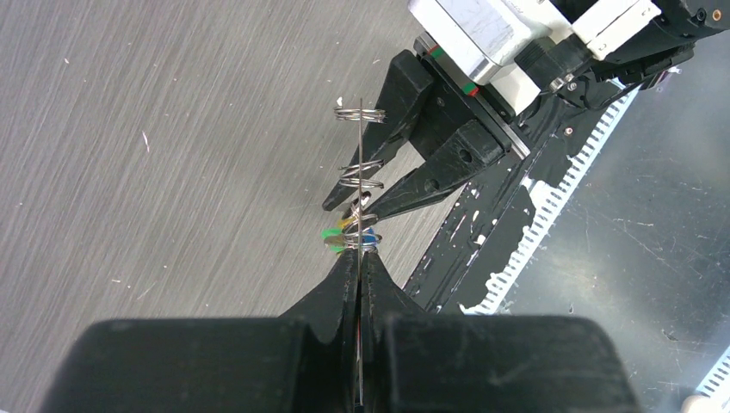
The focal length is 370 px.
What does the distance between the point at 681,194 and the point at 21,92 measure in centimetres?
84.3

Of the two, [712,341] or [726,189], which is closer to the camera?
[726,189]

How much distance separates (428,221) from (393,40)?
0.229 metres

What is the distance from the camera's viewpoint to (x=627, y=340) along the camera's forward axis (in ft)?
1.739

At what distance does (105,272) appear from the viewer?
478 mm

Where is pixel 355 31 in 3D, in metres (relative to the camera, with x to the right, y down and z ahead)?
(-0.010, -0.212, 0.441)

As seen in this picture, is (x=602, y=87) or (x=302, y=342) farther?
(x=602, y=87)

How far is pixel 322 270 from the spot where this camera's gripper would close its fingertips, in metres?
0.353

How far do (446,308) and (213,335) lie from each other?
507 millimetres

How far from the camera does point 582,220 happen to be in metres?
0.496

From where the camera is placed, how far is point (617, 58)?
0.181 meters

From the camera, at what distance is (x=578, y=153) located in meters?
0.477

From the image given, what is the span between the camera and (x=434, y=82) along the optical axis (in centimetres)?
18.5

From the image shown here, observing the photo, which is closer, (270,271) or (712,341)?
(270,271)

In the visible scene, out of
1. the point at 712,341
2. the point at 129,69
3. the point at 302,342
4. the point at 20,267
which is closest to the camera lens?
the point at 302,342

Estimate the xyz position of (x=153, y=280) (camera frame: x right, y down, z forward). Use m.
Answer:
(-0.276, 0.094, 0.484)

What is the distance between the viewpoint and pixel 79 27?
425 millimetres

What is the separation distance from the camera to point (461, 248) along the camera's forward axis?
0.495m

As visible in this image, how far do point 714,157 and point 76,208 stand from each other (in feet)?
2.721

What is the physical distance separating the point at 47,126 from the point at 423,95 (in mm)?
485

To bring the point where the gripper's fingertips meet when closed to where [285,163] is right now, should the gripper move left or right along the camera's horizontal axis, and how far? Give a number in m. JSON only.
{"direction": "left", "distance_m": 0.097}

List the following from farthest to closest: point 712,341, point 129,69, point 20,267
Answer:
point 712,341 > point 20,267 > point 129,69

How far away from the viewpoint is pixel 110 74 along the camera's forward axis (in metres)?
0.436

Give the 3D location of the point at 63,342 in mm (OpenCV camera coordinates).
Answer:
(-403, 178, 492)

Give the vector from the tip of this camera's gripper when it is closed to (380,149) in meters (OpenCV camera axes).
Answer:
(0.011, -0.053, 0.071)

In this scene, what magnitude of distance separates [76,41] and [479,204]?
525 mm

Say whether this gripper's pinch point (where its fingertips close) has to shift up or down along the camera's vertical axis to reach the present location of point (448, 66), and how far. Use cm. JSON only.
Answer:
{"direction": "up", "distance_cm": 8.7}
